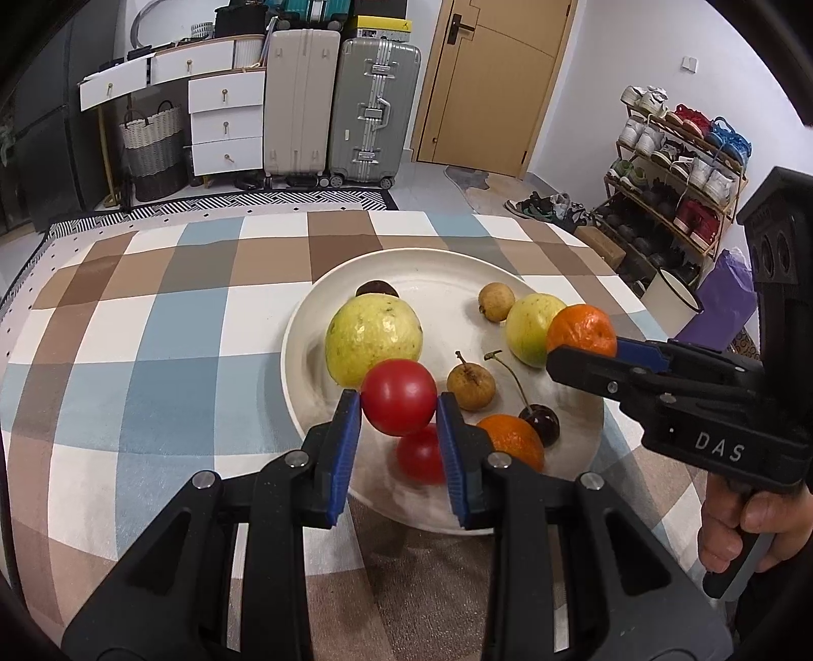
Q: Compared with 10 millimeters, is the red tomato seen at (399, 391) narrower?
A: no
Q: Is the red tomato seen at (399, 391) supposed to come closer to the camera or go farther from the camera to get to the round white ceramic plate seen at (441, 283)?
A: farther
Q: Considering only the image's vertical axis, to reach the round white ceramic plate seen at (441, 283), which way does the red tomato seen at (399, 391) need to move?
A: up
